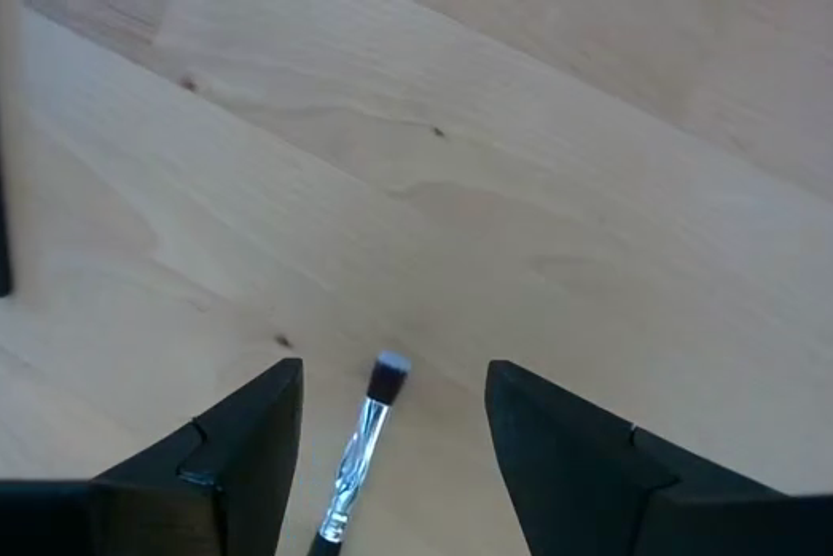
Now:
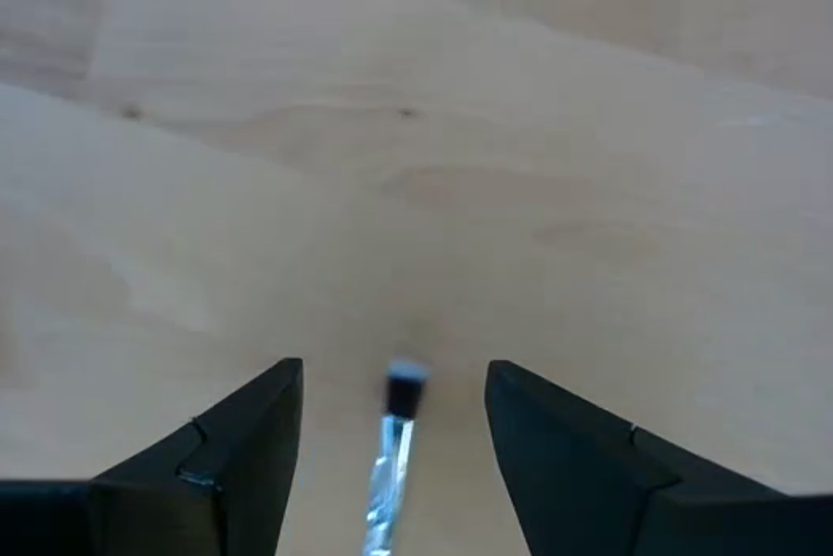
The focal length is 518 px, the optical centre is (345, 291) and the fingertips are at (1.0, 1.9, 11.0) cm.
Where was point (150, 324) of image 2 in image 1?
[168, 278]
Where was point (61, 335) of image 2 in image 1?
[86, 272]
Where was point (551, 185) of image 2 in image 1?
[550, 220]
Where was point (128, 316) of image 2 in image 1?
[149, 266]
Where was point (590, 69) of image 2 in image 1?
[607, 125]
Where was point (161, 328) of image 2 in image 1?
[178, 284]
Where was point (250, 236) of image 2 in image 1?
[273, 216]
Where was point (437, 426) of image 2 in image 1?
[411, 413]
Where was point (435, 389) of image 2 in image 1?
[415, 379]
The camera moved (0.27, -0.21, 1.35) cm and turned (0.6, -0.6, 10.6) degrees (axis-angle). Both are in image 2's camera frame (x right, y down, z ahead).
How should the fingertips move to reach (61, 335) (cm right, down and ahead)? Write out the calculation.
Match in image 1: (86, 272)
Lens distortion: small
With the camera's turn undone = (86, 272) rotated by (-0.6, 0.6, -10.6) degrees = (94, 325)
Shift in x = 94 - 61 = 33 px
Pixels from centre = 94 - 345 = -251 px
Depth = (focal length * move right - pixels from centre * move ahead) / shift = (518 * 0.27 - (-251) * 1.35) / 33 = (139.86 - (-338.85)) / 33 = 478.71 / 33 = 14.5 cm
Right of the camera = (x - centre x) * depth / focal length = (61 - 345) * 14.5 / 518 = -7.9 cm
Down from the camera = (y - centre y) * depth / focal length = (335 - 291) * 14.5 / 518 = 1.2 cm
Offset = (right, down, depth) - fingertips = (-7.9, 1.2, 14.5) - (1.0, 1.9, 11.0) = (-8.9, -0.7, 3.5) cm
Between the fingers? no
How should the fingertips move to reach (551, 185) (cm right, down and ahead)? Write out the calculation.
Match in image 1: (550, 220)
Lens distortion: small
With the camera's turn undone = (550, 220) rotated by (-0.6, 0.6, -10.6) degrees = (540, 188)
Shift in x = 540 - 551 = -11 px
Pixels from centre = 540 - 345 = 195 px
Depth = (focal length * move right - pixels from centre * move ahead) / shift = (518 * 0.27 - 195 * 1.35) / (-11) = (139.86 - 263.25) / (-11) = -123.39 / (-11) = 11.2 cm
Right of the camera = (x - centre x) * depth / focal length = (551 - 345) * 11.2 / 518 = 4.5 cm
Down from the camera = (y - centre y) * depth / focal length = (185 - 291) * 11.2 / 518 = -2.3 cm
Offset = (right, down, depth) - fingertips = (4.5, -2.3, 11.2) - (1.0, 1.9, 11.0) = (3.5, -4.2, 0.2) cm
Between the fingers? no
